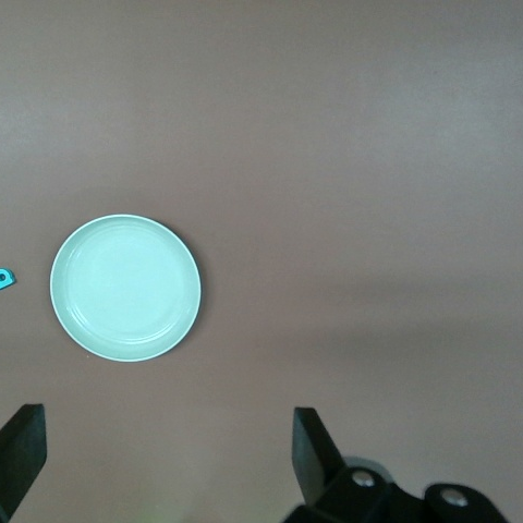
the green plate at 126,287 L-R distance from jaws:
left by 8.6 cm
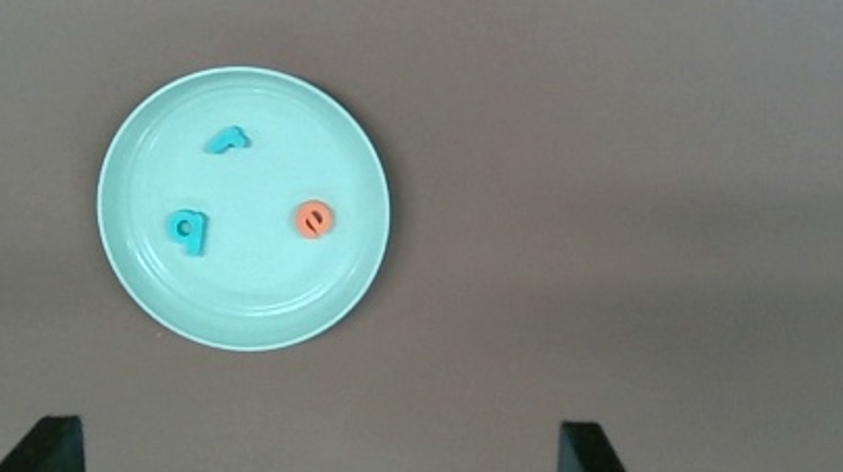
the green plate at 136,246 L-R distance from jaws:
left by 15.8 cm
